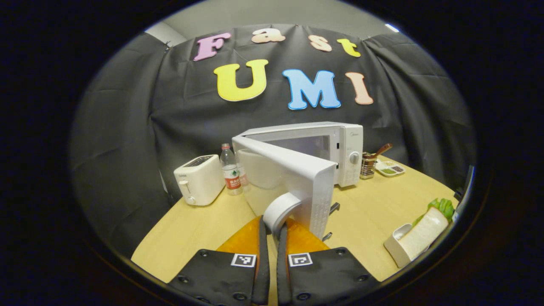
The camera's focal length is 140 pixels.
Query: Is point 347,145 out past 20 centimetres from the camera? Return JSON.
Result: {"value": true}
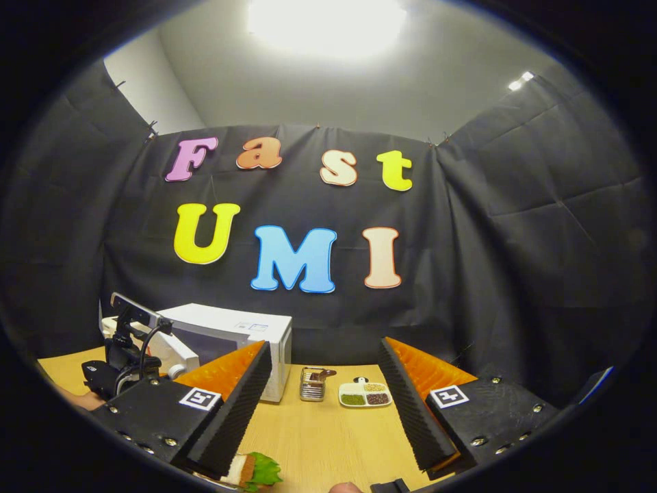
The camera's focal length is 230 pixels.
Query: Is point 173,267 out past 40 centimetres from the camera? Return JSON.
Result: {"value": true}
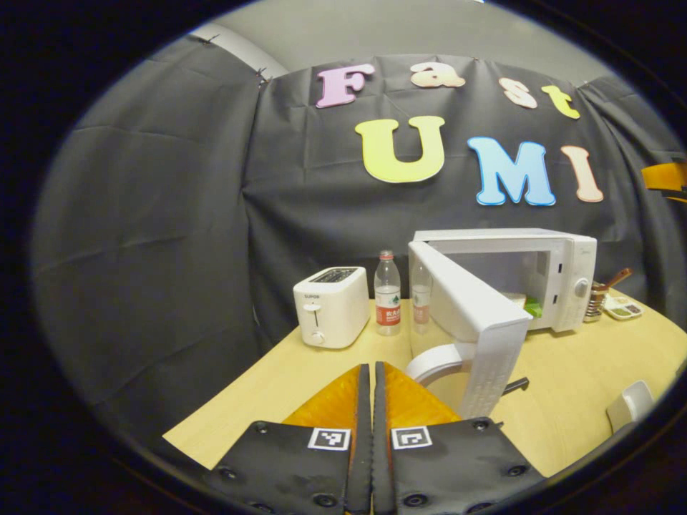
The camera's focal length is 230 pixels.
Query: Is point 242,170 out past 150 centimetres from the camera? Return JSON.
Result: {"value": false}
